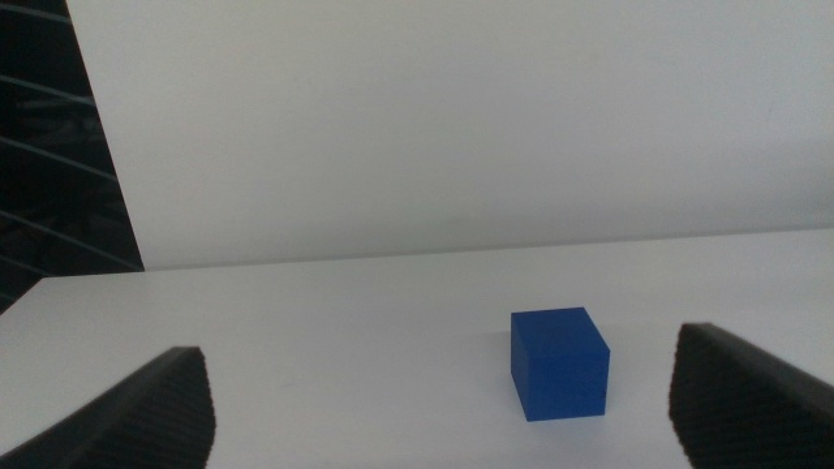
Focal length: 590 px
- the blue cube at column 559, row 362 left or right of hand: right
